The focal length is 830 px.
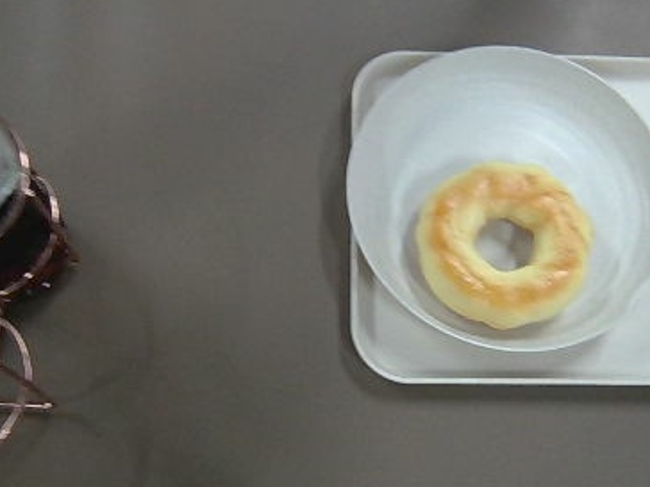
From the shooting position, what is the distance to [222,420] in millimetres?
497

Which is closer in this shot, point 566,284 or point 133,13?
point 566,284

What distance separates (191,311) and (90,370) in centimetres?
7.1

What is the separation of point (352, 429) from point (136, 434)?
0.428ft

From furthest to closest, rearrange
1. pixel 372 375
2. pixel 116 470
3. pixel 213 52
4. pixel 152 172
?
pixel 213 52, pixel 152 172, pixel 372 375, pixel 116 470

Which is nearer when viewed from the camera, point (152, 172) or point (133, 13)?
point (152, 172)

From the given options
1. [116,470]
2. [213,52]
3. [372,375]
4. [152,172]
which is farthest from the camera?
[213,52]

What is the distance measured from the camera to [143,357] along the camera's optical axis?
0.504 metres

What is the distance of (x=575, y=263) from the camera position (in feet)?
1.654

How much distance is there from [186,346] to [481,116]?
0.245 metres

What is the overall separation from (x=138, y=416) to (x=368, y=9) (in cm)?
33.2

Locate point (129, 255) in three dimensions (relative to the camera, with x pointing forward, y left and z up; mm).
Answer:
(528, 124, -8)

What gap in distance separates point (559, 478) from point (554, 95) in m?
0.249

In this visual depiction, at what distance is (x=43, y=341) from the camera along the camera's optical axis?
0.506m

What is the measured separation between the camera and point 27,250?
0.444 metres

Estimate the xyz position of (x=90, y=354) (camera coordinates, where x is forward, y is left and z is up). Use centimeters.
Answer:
(50.5, 14.4, -6.8)

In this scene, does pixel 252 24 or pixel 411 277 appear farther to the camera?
pixel 252 24

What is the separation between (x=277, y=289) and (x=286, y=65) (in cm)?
16.6

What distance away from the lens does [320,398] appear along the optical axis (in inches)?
19.99

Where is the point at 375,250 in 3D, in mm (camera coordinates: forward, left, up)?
(515, -31, -5)

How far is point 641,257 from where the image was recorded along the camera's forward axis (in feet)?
1.719

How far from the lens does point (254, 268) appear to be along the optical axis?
537mm

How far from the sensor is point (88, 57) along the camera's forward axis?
1.914ft
